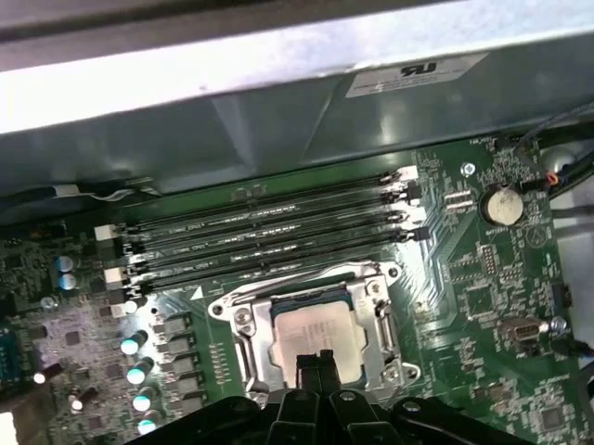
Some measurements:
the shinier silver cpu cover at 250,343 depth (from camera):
187 millimeters
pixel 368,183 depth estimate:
193 millimeters
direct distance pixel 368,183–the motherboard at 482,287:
86 millimeters
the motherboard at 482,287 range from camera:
201 millimeters
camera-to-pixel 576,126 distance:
220 millimeters
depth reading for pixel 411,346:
198 millimeters
